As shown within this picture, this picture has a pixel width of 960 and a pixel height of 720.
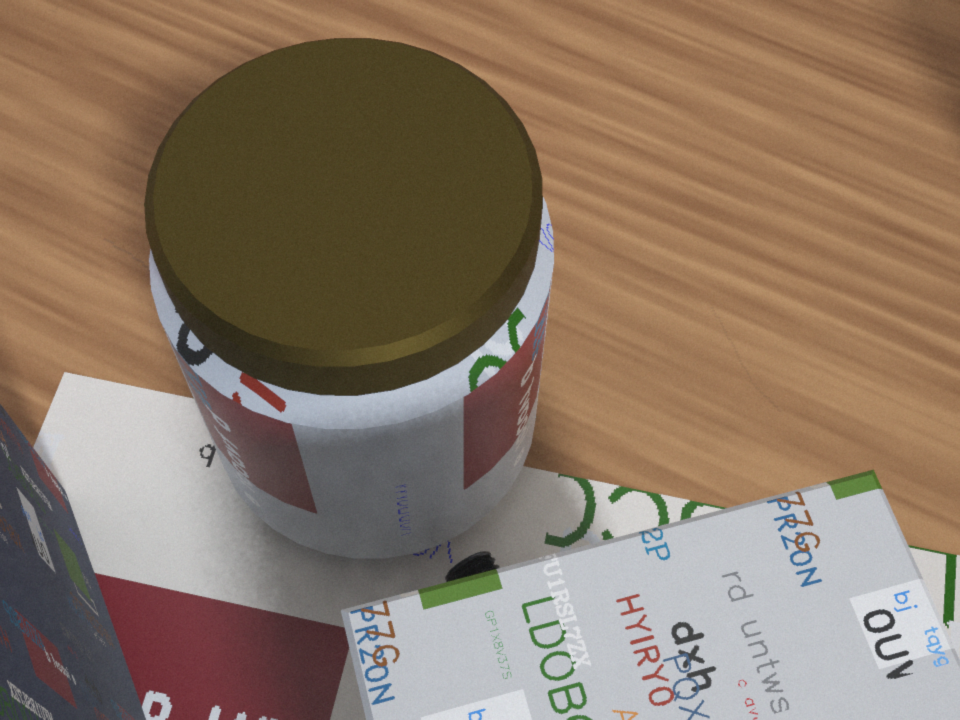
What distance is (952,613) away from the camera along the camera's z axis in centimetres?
28.7

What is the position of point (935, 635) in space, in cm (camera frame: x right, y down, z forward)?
(5.1, 3.1, 14.4)

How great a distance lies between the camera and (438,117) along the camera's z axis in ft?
0.756

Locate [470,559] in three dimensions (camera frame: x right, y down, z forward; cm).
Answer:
(-0.2, 4.3, 27.3)

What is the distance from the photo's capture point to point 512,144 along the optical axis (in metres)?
0.228

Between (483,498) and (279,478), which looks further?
(483,498)

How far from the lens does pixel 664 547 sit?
148mm

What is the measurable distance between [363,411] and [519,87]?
0.162 meters

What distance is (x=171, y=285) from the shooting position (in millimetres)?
215

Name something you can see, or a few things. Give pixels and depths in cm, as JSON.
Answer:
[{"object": "jar", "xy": [356, 289], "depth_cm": 21.3}]

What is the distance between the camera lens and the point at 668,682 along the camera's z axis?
0.463 feet

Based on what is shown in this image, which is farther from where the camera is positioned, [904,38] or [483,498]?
[904,38]

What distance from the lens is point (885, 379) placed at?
31.5 cm

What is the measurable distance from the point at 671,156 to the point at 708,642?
222 mm

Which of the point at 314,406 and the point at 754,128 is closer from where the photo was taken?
the point at 314,406

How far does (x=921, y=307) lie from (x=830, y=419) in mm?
42

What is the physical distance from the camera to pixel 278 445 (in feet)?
0.773

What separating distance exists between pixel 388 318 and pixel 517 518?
99mm
